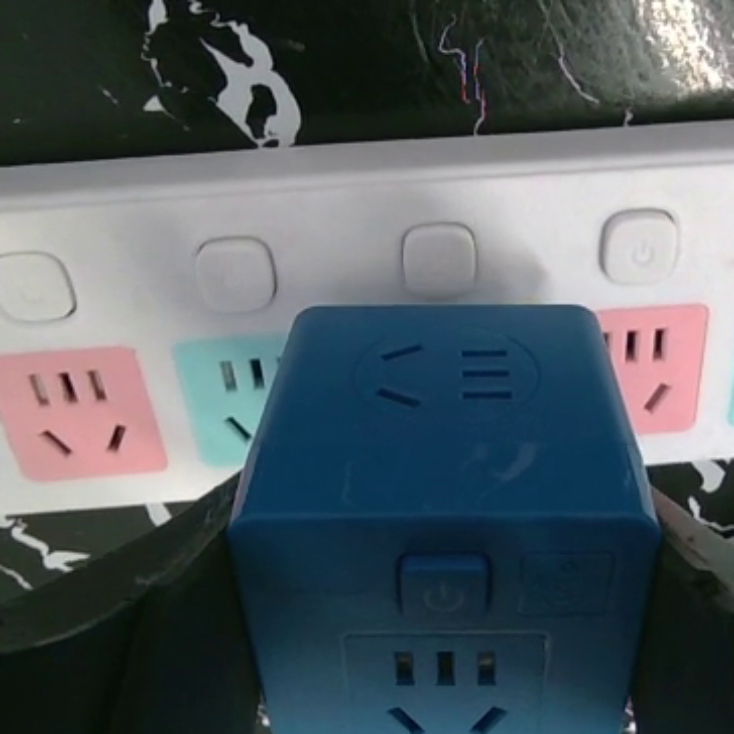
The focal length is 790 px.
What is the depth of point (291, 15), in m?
0.16
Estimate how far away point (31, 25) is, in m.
0.16
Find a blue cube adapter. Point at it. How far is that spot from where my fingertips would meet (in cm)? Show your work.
Where the fingertips would meet: at (450, 490), depth ≈ 14.9 cm
Blue cube adapter: at (442, 523), depth ≈ 10.5 cm
Forward = object depth - fingertip depth = 10.5 - 14.9 = -4.4 cm
Right of the fingertips ≈ 0.0 cm
Down from the fingertips ≈ -0.1 cm
Distance = sqrt(forward^2 + right^2 + down^2) = sqrt((-4.4)^2 + 0.0^2 + (-0.1)^2) = 4.4 cm
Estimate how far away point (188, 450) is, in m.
0.18
